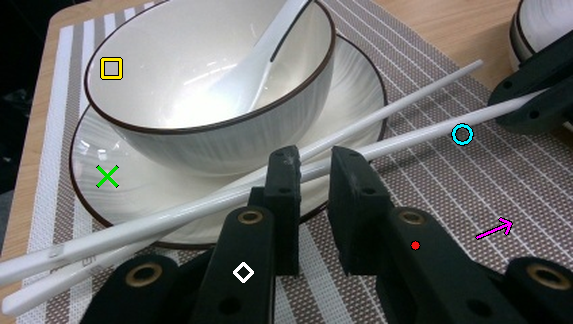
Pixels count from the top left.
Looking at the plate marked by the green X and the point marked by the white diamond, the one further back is the plate marked by the green X.
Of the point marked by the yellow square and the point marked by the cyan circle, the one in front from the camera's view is the point marked by the yellow square.
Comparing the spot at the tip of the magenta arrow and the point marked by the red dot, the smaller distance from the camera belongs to the point marked by the red dot.
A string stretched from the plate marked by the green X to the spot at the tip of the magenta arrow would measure 0.21 m.
